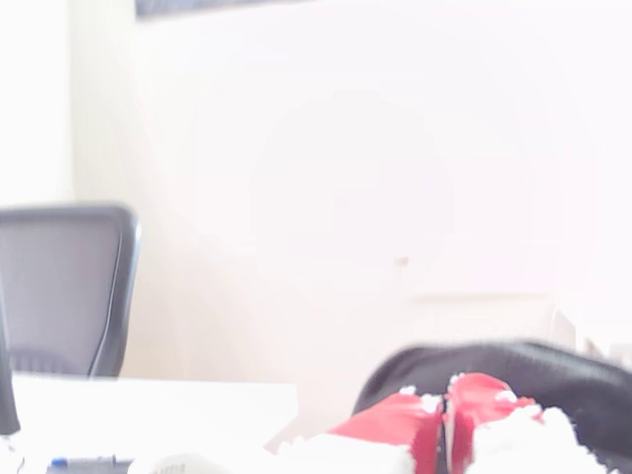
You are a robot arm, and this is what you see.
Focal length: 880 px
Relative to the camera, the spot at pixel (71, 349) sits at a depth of 91.6 cm.
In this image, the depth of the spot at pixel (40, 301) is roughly 92.3 cm.
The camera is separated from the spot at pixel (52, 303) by 92.0 cm.
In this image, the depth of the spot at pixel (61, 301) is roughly 91.7 cm.
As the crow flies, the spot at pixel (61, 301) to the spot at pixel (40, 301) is 2.7 cm.
